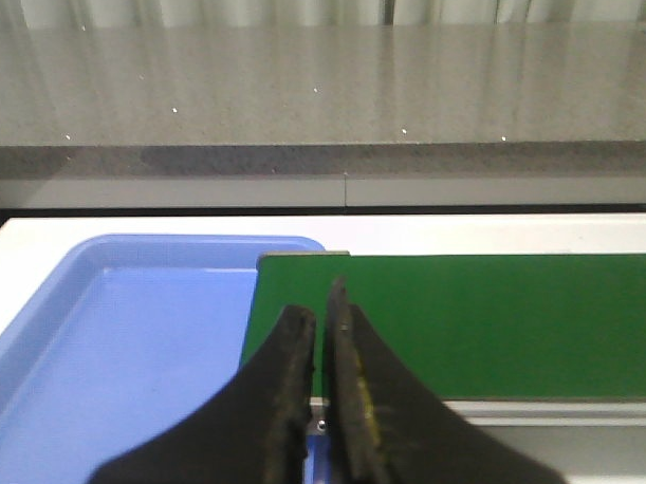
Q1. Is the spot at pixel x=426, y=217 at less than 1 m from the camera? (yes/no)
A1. Yes.

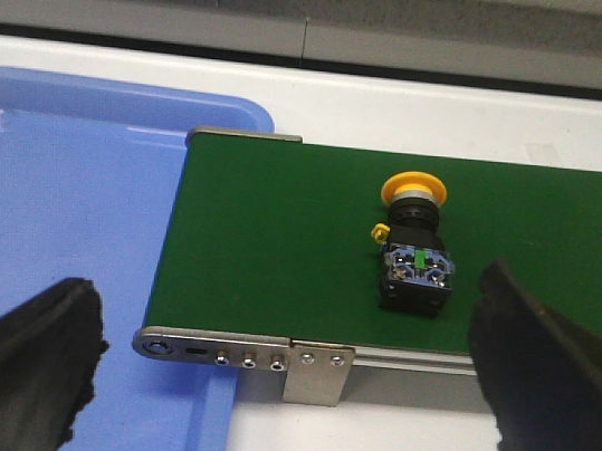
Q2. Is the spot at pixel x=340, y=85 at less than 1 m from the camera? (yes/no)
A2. Yes.

